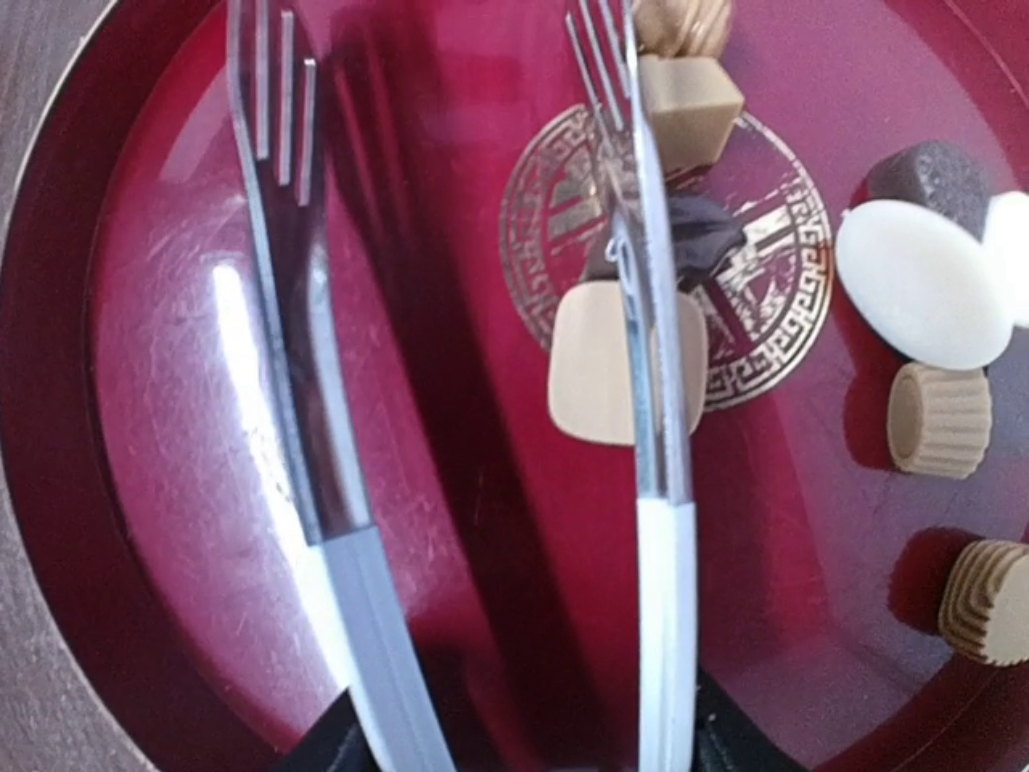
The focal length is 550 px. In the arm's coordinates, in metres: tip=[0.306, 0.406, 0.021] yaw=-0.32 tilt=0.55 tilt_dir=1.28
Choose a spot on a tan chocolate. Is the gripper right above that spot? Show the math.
Tan chocolate: at (587, 370)
Spot straight below the gripper: (531, 666)
Gap right in the image ≈ 0.011 m
Gap up in the image ≈ 0.056 m
Image right, in the arm's axes = (cos(yaw), sin(yaw)) = (cos(-0.32), sin(-0.32)) = (0.949, -0.315)
Image up, in the arm's axes = (-sin(yaw), cos(yaw)) = (0.315, 0.949)
Move = gap right × image right + gap up × image up = 0.011 × (0.949, -0.315) + 0.056 × (0.315, 0.949) = (0.028, 0.050) m
New position = tip + move = (0.306, 0.406) + (0.028, 0.050) = (0.334, 0.456) m
Length of the move = √(0.028² + 0.050²) = 0.057 m
Lined up (within 0.02 m)? 0.057 ≥ 0.02, so no
